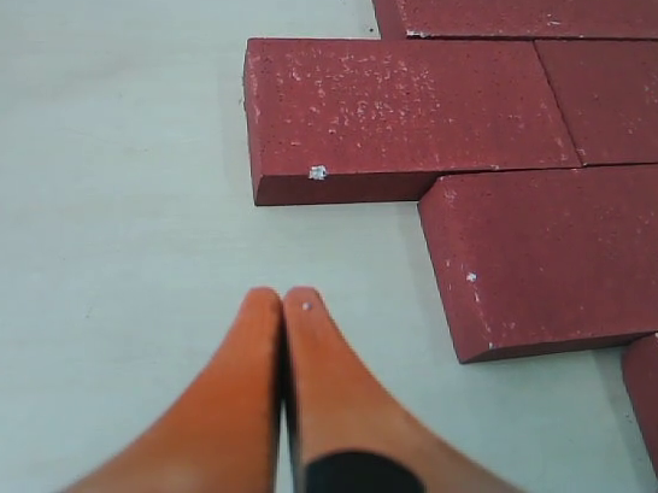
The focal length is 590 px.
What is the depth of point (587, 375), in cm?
41.4
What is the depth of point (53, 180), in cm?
42.6
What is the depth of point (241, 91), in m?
0.487
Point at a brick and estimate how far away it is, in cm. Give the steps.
Pixel: (546, 257)
Opposite edges: (540, 171), (550, 352)
Apparent size = √((550 - 540)² + (352 - 171)²) = 181 px
Actual size ≈ 12.4 cm
Distance = focal length · actual size / apparent size = 590 · 12.4 / 181 = 40.4 cm
